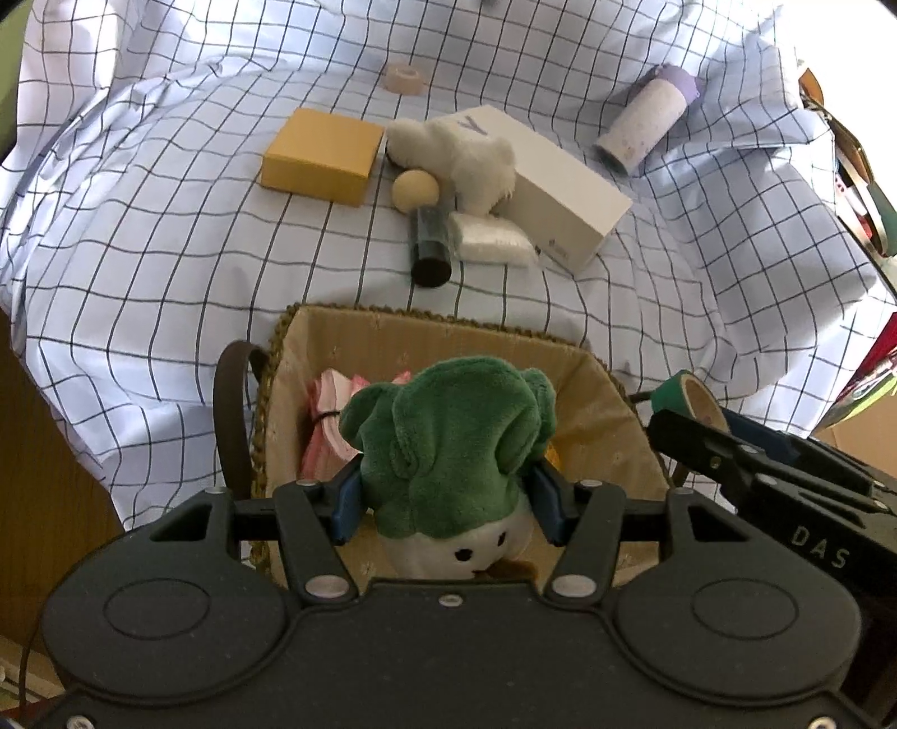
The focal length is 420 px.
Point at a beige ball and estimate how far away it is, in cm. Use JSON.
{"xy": [415, 191], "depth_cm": 30.5}
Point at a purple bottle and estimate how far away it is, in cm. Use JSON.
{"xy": [645, 127], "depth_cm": 42.7}
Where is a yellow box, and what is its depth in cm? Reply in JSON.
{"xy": [323, 155], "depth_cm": 28.3}
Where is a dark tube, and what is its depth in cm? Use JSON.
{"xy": [429, 247], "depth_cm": 26.5}
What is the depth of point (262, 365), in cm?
19.4
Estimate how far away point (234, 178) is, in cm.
28.3
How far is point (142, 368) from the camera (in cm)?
21.8
